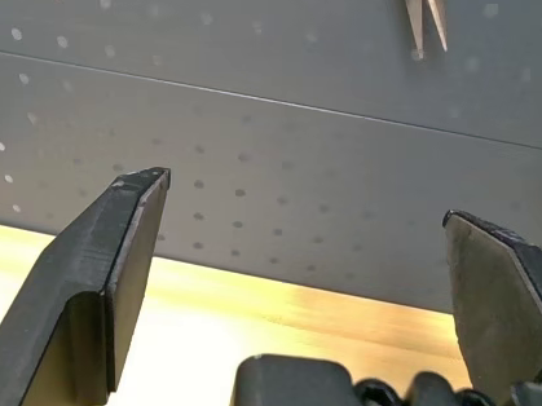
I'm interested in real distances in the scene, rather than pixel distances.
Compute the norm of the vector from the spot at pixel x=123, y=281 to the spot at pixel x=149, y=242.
Close to 2.3 cm.
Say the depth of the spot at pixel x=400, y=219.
27.7 cm or so.
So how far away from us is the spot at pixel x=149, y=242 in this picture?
Close to 11.1 cm.
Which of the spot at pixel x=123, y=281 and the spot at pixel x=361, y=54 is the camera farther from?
The spot at pixel x=361, y=54 is more distant.
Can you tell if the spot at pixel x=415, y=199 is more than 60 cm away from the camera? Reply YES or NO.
NO.
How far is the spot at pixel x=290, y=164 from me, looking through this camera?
The depth is 26.6 cm.
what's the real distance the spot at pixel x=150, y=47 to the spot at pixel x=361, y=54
Somewhere around 9.7 cm.
